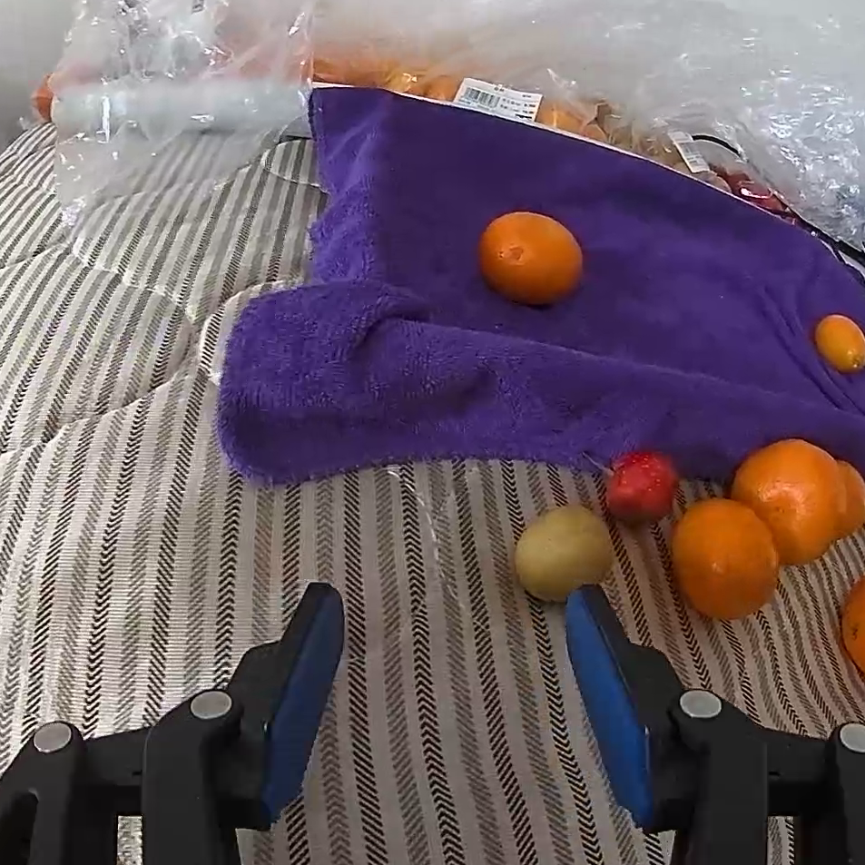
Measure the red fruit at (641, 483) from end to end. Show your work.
Physical size ≈ 2.1 cm
Edges: (641, 452), (641, 525)
Size in pixels = 525 − 452 = 73 px
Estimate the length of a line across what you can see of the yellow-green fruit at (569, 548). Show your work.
Physical size ≈ 2.6 cm
Edges: (516, 575), (608, 529)
Size in pixels = √((608 − 516)² + (575 − 529)²) = 103 px
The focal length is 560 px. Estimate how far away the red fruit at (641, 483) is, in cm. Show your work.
Distance = focal length × physical size / size in pixels = 560 × 2.1 / 73 = 16.1 cm
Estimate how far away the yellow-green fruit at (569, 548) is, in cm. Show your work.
Distance = focal length × physical size / size in pixels = 560 × 2.6 / 103 = 14.1 cm
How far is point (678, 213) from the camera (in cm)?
30.5
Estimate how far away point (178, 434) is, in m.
0.144
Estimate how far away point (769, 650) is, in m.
0.148
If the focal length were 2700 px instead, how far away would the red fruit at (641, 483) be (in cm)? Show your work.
Distance = focal length × physical size / size in pixels = 2700 × 2.1 / 73 = 77.7 cm
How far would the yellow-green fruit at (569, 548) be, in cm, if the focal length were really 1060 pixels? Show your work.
Distance = focal length × physical size / size in pixels = 1060 × 2.6 / 103 = 26.8 cm
